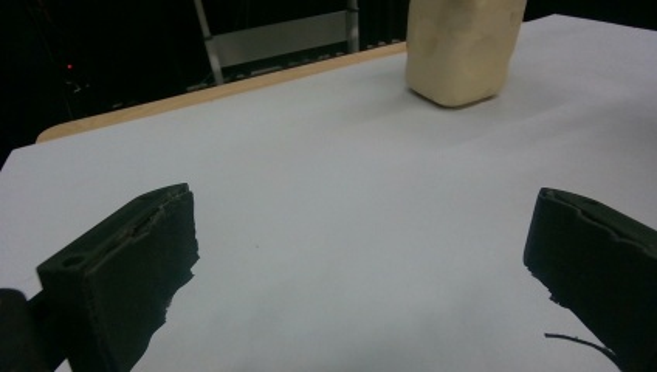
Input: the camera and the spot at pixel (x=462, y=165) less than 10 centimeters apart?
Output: no
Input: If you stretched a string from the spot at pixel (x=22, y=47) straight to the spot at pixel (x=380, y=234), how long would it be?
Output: approximately 130.4 centimeters
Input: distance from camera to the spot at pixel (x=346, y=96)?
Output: approximately 37.7 centimeters
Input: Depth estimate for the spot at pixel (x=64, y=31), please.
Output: approximately 147.0 centimeters
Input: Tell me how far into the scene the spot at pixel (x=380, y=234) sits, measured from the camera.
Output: approximately 21.3 centimeters
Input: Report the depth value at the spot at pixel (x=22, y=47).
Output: approximately 99.6 centimeters
